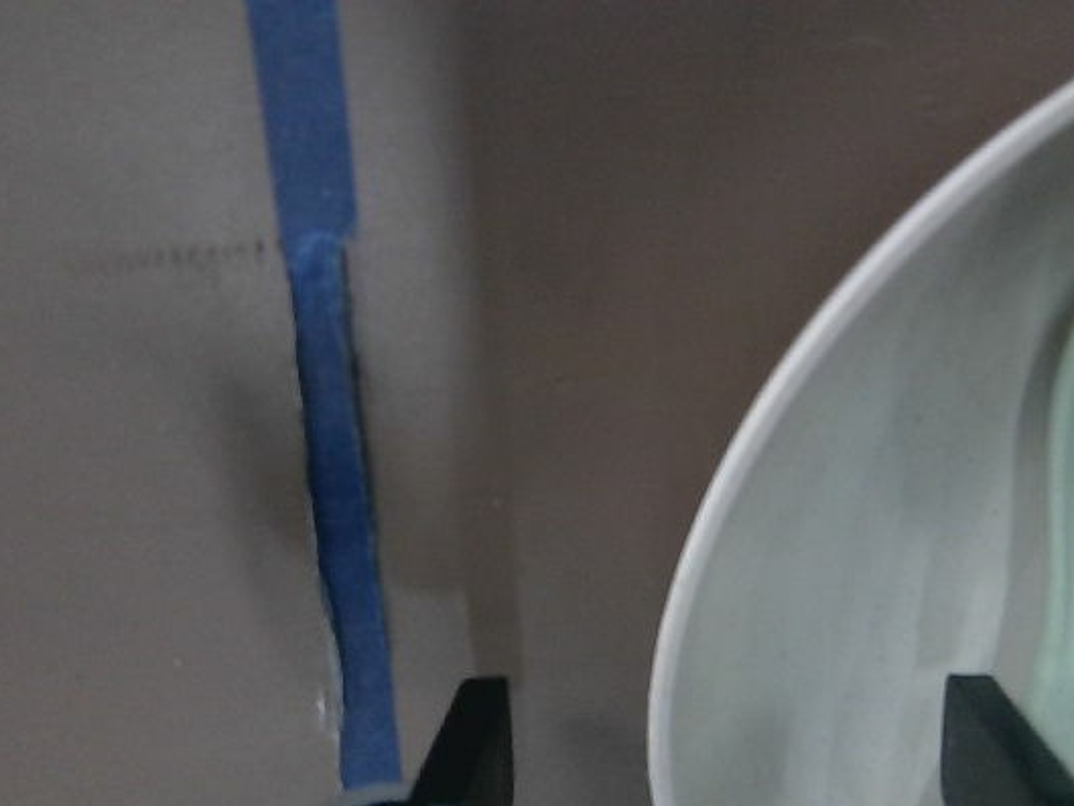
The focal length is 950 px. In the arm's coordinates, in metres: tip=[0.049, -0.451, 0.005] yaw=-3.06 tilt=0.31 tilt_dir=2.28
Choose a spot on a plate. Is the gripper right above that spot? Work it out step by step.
Plate: pixel (847, 670)
Where the gripper would land: (719, 691)
Error right in the picture ≈ 0.024 m
Error up in the picture ≈ 0.000 m
Picture right, in the arm's axes = (cos(yaw), sin(yaw)) = (cos(-3.06), sin(-3.06)) = (-0.997, -0.082)
Picture up, in the arm's axes = (-sin(yaw), cos(yaw)) = (0.082, -0.997)
Move = error right × picture right + error up × picture up = 0.024 × (-0.997, -0.082) + 0.000 × (0.082, -0.997) = (-0.024, -0.002) m
New position = tip + move = (0.049, -0.451) + (-0.024, -0.002) = (0.025, -0.453) m
Length of the move = √((-0.024)² + (-0.002)²) = 0.024 m
Lined up (within 0.02 m)? 0.024 ≥ 0.02, so no
